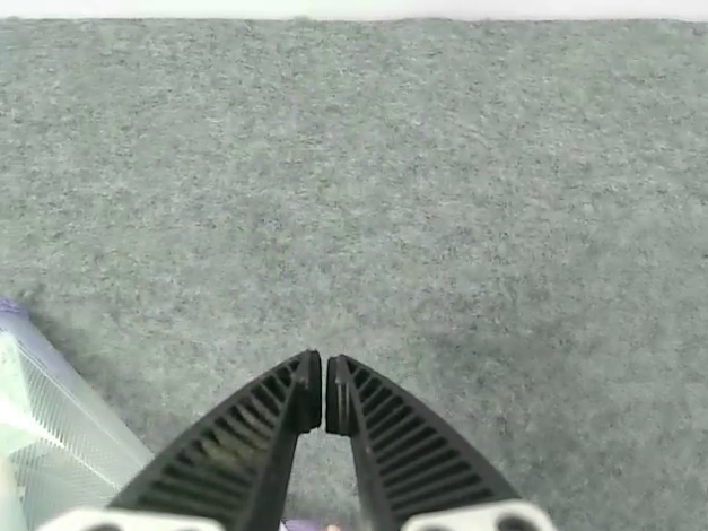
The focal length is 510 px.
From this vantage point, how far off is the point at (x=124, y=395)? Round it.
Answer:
10 inches
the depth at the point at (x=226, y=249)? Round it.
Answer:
11 inches
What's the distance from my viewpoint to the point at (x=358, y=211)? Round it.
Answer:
12 inches
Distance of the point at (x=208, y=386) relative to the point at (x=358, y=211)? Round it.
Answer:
5 inches
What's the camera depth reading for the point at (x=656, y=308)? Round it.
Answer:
11 inches
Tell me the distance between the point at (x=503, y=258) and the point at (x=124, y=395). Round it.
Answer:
8 inches
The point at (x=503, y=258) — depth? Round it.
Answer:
11 inches
